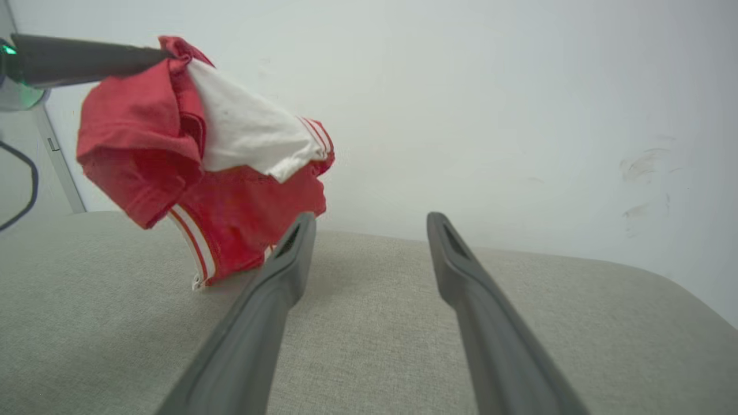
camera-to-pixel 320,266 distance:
37.0 cm
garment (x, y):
145,127
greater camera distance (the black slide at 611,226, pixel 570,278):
Not in this picture
